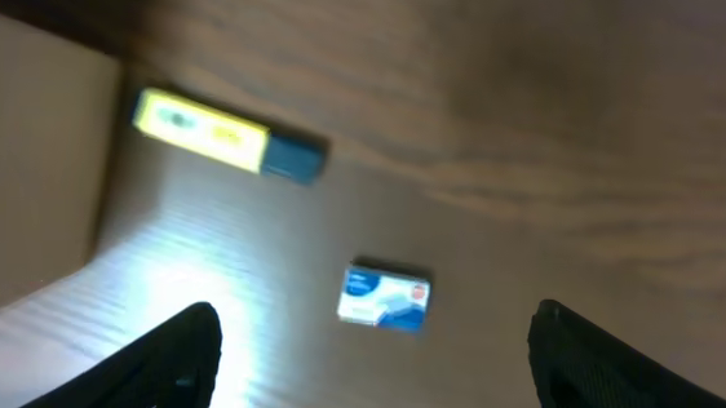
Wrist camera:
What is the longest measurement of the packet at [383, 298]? Around 53mm long.
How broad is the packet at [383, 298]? Something like 35mm.
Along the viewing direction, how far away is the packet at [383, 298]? Close to 256mm.
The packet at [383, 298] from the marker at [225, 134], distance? 136mm or so.
